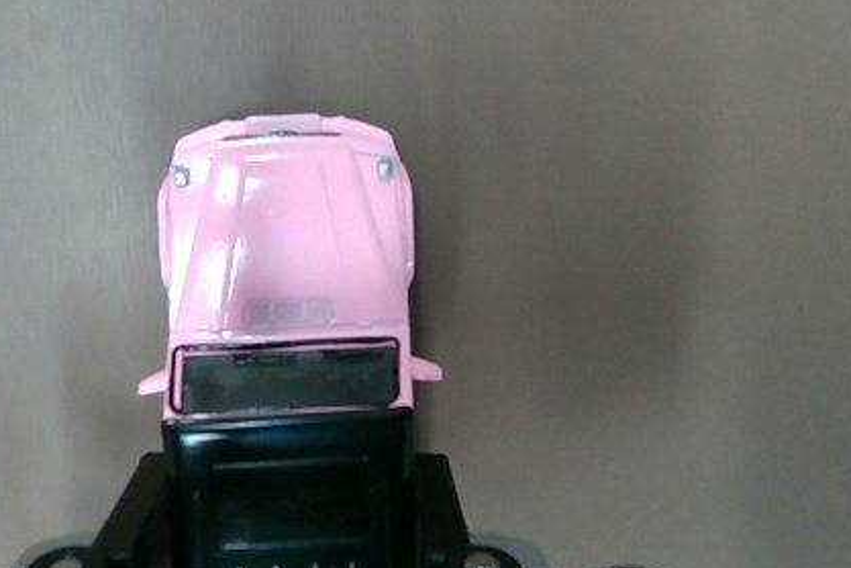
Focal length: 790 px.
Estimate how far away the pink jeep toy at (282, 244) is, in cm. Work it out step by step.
True span: about 5.4 cm
Endpoints: (276, 117), (291, 409)
Apparent span = sqrt((291 - 276)^2 + (409 - 117)^2) = 292 px
Depth = focal length * true span / apparent span = 790 * 5.4 / 292 = 14.6 cm
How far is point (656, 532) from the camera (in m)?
0.185
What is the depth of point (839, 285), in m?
0.184
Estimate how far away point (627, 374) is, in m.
0.181
